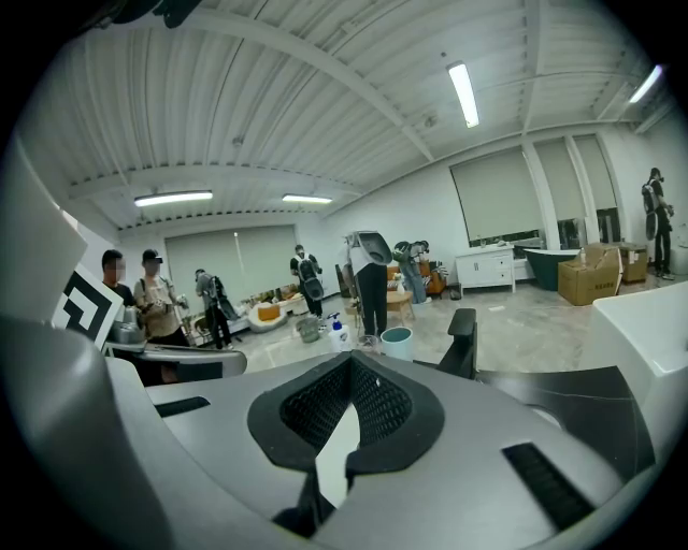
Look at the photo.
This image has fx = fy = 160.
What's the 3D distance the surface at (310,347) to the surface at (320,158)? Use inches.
119.8 inches
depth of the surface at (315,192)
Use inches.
145.2 inches
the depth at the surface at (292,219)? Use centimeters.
462.5 centimeters
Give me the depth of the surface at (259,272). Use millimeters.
4015 millimeters
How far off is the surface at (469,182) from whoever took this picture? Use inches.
101.1 inches
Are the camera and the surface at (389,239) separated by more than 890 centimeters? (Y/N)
N
